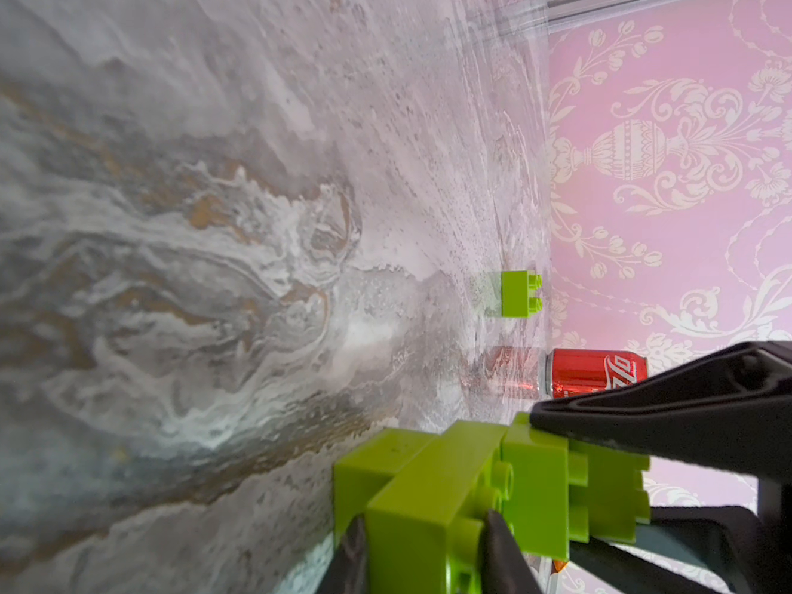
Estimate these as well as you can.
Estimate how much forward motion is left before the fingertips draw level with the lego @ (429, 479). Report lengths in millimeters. 7 millimeters
